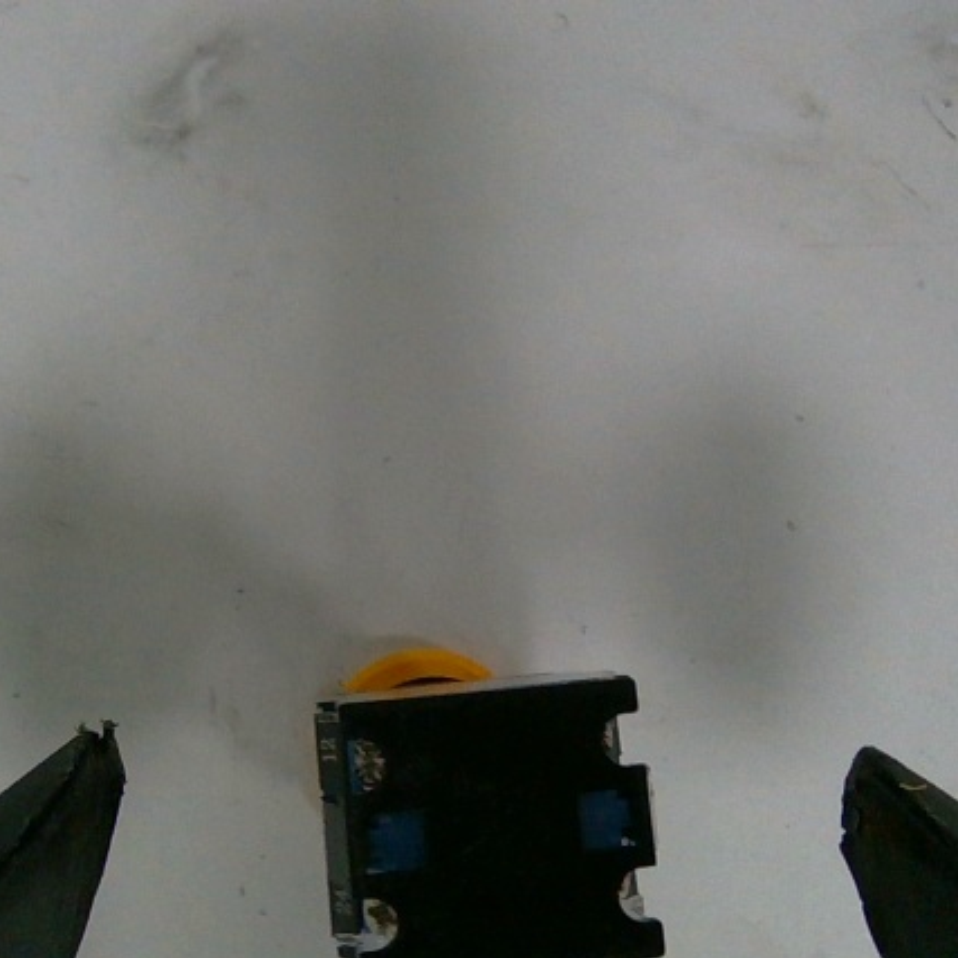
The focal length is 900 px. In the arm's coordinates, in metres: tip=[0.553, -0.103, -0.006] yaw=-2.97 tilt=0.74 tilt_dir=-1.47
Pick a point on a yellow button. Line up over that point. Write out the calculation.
Yellow button: pixel (418, 667)
Where the gripper would land: (460, 739)
Offset right in the picture ≈ 0.001 m
Offset up in the picture ≈ 0.013 m
Picture right, in the arm's axes = (cos(yaw), sin(yaw)) = (cos(-2.97), sin(-2.97)) = (-0.985, -0.171)
Picture up, in the arm's axes = (-sin(yaw), cos(yaw)) = (0.171, -0.985)
Move = offset right × picture right + offset up × picture up = 0.001 × (-0.985, -0.171) + 0.013 × (0.171, -0.985) = (0.001, -0.013) m
Goal = tip + move = (0.553, -0.103) + (0.001, -0.013) = (0.554, -0.116) m
Length of the move = √(0.001² + (-0.013)²) = 0.013 m
Already lined up (within 0.02 m)? 0.013 < 0.02, so yes
